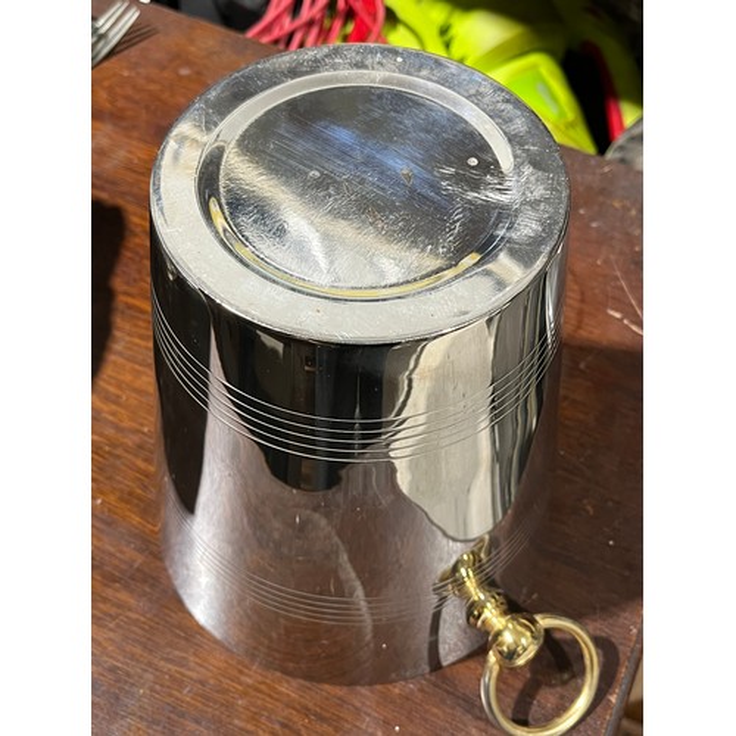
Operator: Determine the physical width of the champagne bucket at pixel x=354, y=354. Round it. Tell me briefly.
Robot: Just about 6 in.
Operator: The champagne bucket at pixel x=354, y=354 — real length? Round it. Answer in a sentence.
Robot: My estimate is 9 in.
